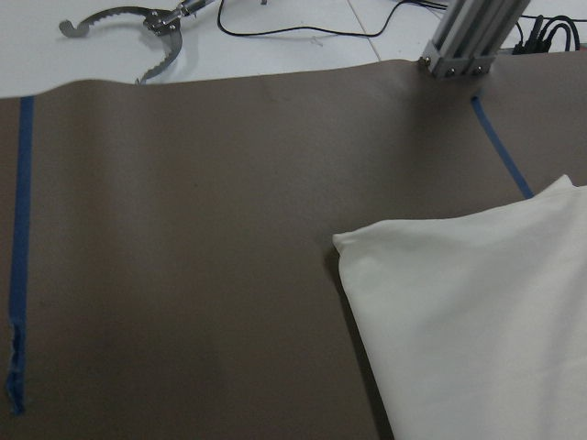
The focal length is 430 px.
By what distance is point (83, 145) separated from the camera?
13.17 inches

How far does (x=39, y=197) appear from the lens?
1.006 feet

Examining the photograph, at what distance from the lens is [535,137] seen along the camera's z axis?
408mm

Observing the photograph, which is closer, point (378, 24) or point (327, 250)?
point (327, 250)

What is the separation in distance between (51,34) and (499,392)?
0.623 meters

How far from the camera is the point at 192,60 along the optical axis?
548 millimetres

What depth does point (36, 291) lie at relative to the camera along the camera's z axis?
0.273 m

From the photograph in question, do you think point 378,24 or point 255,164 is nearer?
point 255,164

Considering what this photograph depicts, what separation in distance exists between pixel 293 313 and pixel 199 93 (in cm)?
21.6

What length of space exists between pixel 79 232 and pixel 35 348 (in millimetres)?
81

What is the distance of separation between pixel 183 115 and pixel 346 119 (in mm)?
143

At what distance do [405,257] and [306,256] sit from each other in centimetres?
7.6

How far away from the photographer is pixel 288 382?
265 millimetres

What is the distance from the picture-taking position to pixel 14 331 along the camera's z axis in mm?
259

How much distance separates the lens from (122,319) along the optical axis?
0.890ft

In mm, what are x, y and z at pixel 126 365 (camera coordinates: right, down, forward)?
(-102, 87, 258)

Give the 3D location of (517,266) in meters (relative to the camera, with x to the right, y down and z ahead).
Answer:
(0.174, 0.034, 0.332)

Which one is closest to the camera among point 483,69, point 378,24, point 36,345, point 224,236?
point 36,345

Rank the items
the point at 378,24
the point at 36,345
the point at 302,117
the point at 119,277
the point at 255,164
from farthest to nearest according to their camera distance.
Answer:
the point at 378,24, the point at 302,117, the point at 255,164, the point at 119,277, the point at 36,345

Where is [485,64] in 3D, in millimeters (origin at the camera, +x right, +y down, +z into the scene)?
(192, -159, 428)

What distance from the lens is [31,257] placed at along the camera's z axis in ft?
0.930

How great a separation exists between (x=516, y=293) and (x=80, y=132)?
0.360 metres

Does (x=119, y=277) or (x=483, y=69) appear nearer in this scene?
(x=119, y=277)
